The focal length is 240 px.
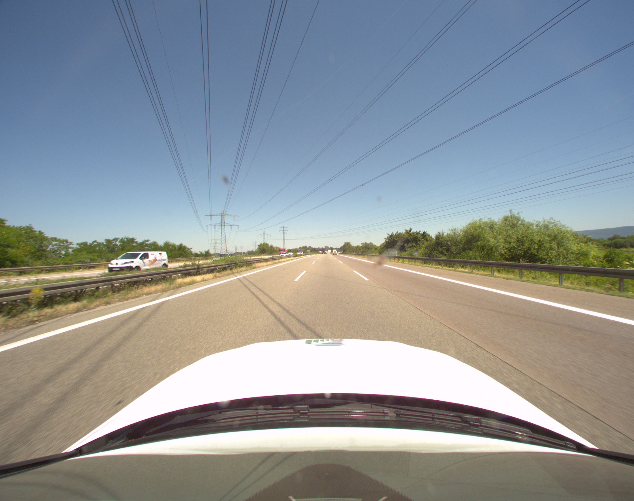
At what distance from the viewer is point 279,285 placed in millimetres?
10827

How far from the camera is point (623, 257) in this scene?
18.3m

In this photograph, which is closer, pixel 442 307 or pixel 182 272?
pixel 442 307

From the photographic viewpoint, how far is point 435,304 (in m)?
6.65

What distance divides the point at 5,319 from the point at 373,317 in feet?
28.0

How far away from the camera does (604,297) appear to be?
706 cm

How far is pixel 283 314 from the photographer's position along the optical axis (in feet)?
19.5

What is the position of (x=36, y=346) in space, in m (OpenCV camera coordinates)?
(-4.97, 1.66, 4.13)

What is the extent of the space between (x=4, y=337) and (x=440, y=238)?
1211 inches

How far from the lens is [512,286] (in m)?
9.53

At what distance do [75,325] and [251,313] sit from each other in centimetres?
378

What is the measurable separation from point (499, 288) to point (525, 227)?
19934 mm

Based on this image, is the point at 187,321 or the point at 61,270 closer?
the point at 187,321

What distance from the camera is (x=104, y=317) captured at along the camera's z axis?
591cm

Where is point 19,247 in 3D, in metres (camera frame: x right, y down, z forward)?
(-29.44, -0.18, 23.14)

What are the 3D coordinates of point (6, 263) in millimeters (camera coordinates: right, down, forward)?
(-30129, 1374, 22674)

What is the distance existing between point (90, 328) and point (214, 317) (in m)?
2.47

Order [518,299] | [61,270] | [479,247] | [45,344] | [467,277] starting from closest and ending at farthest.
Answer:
[45,344], [518,299], [467,277], [479,247], [61,270]

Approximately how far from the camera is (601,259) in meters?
19.4

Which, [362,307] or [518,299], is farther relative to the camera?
[518,299]

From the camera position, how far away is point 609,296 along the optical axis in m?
7.17

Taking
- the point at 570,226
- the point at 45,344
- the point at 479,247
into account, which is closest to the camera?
the point at 45,344

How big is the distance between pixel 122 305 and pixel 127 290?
7.03 feet
